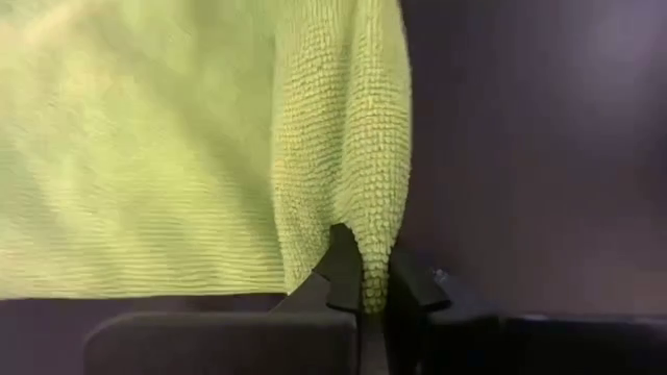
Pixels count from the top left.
The camera sees the towel @ (156, 177) at a depth of 0.130 m.
Going straight from the towel @ (156, 177) to the spot at pixel (294, 21) covers 0.080 m.
The image puts the spot at pixel (3, 225) at a depth of 0.124 m.
Measured from the camera, the spot at pixel (589, 119) is 0.138 m away.
Going straight from the spot at pixel (443, 189) to the spot at pixel (373, 29) covers 0.067 m.
